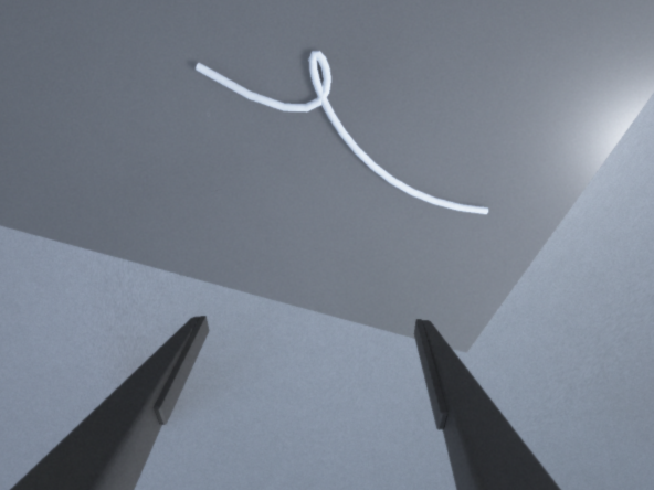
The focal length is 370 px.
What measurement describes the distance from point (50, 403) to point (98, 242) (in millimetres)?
2001

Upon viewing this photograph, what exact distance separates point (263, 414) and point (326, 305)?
156.9cm

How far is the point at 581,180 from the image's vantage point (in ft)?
1.130

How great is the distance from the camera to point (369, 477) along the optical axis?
2.006 m

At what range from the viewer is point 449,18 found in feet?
0.949

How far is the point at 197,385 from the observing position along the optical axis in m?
1.709

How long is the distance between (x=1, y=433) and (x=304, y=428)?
169.6cm

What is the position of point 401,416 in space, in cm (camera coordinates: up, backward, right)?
(-81.8, -171.6, 35.6)

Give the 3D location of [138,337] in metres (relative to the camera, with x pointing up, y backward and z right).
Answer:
(-0.394, -1.573, -0.802)

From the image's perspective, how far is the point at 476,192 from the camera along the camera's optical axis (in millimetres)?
359

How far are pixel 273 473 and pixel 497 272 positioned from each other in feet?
7.038

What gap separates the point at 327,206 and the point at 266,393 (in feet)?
5.044

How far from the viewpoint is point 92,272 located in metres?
1.411

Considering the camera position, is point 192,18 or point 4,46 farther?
point 4,46

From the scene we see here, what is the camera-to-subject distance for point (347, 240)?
1.304 feet

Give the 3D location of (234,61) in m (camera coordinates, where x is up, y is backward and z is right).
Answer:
(0.157, -0.318, -0.079)

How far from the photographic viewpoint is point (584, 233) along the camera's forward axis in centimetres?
117.1

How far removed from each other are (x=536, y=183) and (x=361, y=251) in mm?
184

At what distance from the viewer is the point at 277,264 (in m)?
0.421
